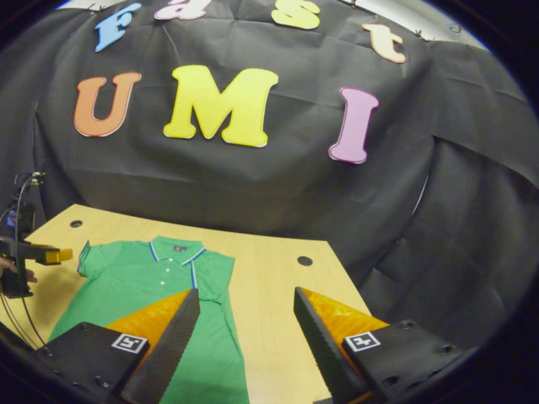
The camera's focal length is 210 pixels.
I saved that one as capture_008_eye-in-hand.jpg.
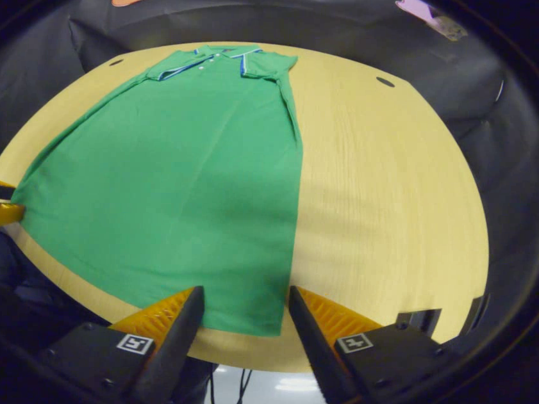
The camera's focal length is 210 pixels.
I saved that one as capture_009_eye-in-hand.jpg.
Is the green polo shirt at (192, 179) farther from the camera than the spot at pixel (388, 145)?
No
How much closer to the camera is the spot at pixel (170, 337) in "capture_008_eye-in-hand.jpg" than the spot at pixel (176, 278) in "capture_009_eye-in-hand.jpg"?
63 millimeters
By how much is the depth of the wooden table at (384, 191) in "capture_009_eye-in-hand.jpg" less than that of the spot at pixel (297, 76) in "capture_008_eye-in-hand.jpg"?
373 millimeters
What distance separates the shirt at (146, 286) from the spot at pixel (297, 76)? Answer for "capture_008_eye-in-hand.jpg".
Around 843 millimeters
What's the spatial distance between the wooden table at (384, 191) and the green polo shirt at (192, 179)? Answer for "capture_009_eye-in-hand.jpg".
Around 197 millimeters
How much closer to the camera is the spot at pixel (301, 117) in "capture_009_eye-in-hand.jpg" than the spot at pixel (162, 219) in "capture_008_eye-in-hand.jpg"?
464 millimeters
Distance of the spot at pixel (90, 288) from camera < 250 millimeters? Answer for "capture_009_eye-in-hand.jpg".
Yes
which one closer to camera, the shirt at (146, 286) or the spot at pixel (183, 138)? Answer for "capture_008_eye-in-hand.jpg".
The shirt at (146, 286)
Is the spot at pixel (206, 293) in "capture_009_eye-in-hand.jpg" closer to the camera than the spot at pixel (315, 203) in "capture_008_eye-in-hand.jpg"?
Yes
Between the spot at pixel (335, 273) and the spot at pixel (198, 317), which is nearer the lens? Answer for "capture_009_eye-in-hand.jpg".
The spot at pixel (198, 317)
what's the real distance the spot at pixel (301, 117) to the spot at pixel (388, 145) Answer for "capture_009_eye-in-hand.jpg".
Around 128 millimeters
